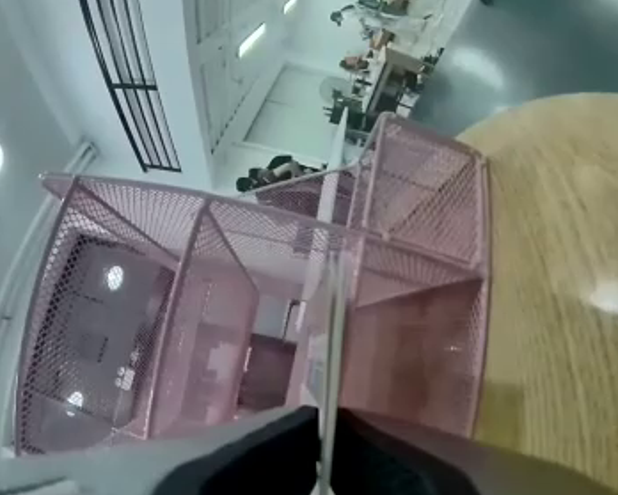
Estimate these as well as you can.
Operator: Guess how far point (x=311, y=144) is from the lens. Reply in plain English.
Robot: The depth is 522 centimeters.
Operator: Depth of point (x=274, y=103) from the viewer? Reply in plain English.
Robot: About 565 centimeters.
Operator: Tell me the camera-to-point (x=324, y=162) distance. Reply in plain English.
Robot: 504 centimeters, roughly.
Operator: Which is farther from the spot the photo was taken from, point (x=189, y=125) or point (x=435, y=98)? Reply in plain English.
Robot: point (x=189, y=125)
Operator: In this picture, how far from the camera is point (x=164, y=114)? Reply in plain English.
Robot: The camera is 323 centimeters from point (x=164, y=114).
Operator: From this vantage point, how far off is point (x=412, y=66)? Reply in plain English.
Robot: Depth: 224 centimeters.
